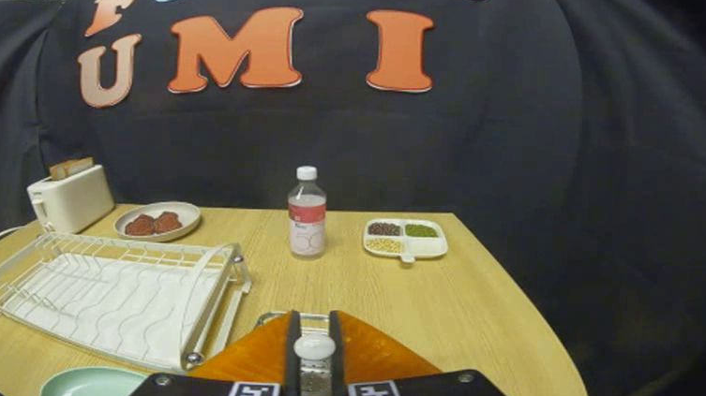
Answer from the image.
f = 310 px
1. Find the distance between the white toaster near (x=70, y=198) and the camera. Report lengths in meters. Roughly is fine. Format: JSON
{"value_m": 0.45}
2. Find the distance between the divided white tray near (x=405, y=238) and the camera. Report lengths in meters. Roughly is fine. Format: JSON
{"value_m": 0.56}
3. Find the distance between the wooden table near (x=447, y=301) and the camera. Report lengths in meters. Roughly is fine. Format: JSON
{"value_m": 0.42}
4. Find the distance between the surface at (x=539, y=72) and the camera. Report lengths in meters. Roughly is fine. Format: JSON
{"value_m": 0.64}
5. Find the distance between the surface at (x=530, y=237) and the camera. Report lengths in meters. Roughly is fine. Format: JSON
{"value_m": 0.74}
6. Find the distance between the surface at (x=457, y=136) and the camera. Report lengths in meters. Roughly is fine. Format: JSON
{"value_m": 0.68}
